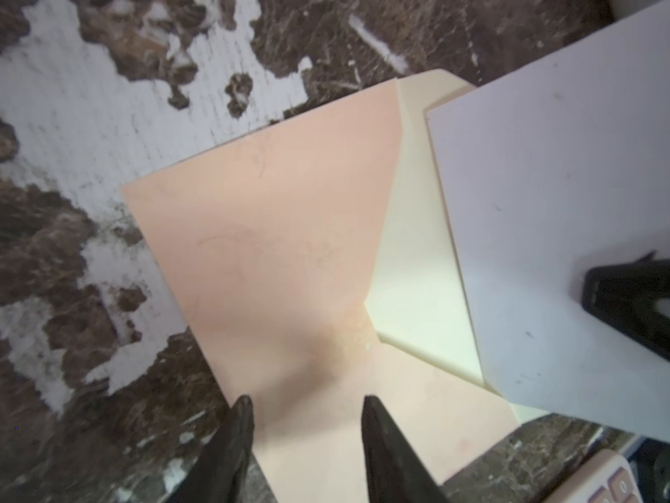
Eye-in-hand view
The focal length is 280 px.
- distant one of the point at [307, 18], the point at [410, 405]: The point at [410, 405].
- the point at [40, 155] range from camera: 7 cm.
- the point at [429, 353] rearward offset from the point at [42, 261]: 6 cm.
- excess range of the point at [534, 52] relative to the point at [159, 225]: 7 cm.
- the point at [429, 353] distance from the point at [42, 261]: 15 cm.
